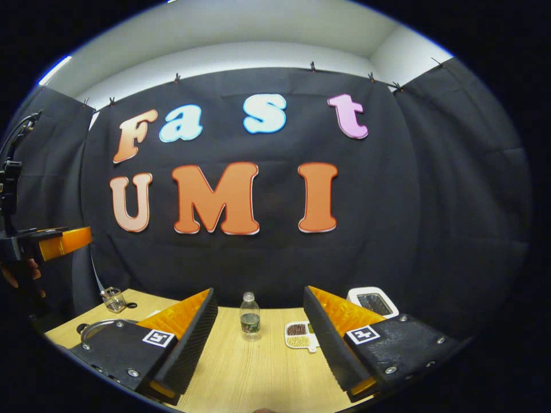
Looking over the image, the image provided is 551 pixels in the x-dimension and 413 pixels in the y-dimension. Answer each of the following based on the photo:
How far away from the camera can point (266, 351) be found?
38.5 centimetres

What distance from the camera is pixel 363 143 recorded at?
0.674m

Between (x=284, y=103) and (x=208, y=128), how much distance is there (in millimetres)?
320

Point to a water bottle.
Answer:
[249,315]

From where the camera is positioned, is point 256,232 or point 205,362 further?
point 256,232

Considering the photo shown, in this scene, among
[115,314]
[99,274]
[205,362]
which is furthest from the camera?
[99,274]

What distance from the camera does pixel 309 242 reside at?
69.7 cm

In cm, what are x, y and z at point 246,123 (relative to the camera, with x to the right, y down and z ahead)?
(-10.1, -37.0, 66.4)

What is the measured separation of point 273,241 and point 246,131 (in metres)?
0.485

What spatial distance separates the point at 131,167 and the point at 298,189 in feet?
2.456

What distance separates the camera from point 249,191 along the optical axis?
67.5 centimetres

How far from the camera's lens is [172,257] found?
2.262 ft

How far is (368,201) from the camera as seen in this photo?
0.690 m

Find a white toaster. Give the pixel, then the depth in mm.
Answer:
(372, 301), 424 mm

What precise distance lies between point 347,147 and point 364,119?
0.620 ft

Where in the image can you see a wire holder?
[113, 298]

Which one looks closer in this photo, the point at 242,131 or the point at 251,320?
the point at 251,320

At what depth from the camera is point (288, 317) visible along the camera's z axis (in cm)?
58.3

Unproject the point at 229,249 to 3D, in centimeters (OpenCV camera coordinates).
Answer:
(-17.5, 18.6, 69.0)

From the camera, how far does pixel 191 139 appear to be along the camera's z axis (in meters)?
0.662
